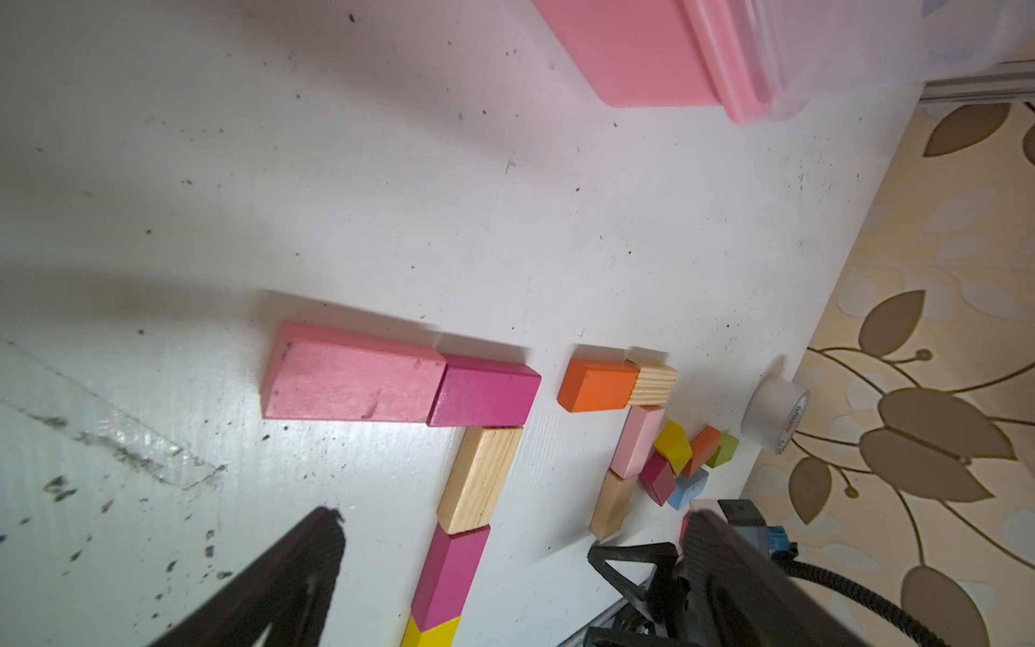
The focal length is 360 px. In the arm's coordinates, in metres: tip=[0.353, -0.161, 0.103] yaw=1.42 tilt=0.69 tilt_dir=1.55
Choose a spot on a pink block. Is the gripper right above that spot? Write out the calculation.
Pink block: at (350, 381)
Spot straight below the gripper: (405, 400)
Offset right in the picture ≈ -0.018 m
Offset up in the picture ≈ 0.014 m
Picture right, in the arm's axes = (cos(yaw), sin(yaw)) = (cos(1.42), sin(1.42)) = (0.150, 0.989)
Picture up, in the arm's axes = (-sin(yaw), cos(yaw)) = (-0.989, 0.150)
Move = offset right × picture right + offset up × picture up = -0.018 × (0.150, 0.989) + 0.014 × (-0.989, 0.150) = (-0.017, -0.016) m
Target = tip + move = (0.353, -0.161) + (-0.017, -0.016) = (0.336, -0.177) m
Distance to move = √((-0.017)² + (-0.016)²) = 0.023 m
Lined up (within 0.02 m)? 0.023 ≥ 0.02, so no
